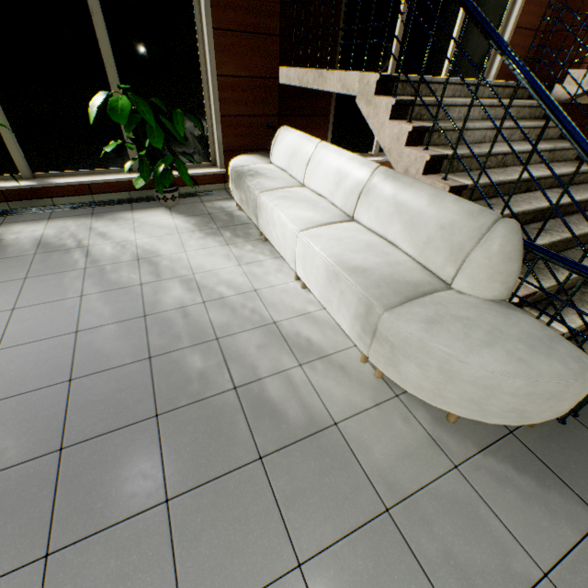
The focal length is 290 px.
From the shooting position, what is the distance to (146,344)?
228 cm

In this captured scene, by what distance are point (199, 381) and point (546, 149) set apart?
4138 millimetres

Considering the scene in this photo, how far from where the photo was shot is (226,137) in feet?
15.5

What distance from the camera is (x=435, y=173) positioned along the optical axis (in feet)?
8.82

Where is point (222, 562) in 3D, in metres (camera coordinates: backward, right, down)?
(-1.31, -0.32, 1.20)

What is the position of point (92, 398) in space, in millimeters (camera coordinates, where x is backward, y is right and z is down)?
(-1906, -1308, 676)

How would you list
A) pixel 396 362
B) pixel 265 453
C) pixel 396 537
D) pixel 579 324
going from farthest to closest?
1. pixel 579 324
2. pixel 396 362
3. pixel 265 453
4. pixel 396 537

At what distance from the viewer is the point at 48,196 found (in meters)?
4.18

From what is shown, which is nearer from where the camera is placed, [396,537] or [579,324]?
[396,537]

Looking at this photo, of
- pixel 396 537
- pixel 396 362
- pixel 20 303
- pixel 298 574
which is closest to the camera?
pixel 298 574

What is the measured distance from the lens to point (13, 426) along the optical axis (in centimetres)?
174

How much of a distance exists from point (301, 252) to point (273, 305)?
557mm

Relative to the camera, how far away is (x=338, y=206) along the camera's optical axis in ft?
9.95

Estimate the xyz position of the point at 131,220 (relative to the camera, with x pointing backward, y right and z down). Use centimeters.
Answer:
(-399, -220, -99)

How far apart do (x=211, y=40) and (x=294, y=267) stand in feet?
11.5

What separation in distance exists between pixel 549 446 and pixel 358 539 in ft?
4.44

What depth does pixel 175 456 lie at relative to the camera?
1.65m

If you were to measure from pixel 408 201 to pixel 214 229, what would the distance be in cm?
254

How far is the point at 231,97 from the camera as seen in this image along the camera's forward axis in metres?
4.46

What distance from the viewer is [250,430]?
5.88 feet

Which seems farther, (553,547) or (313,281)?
(313,281)

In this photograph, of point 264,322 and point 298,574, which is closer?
point 298,574

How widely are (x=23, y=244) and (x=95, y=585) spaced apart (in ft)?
11.7
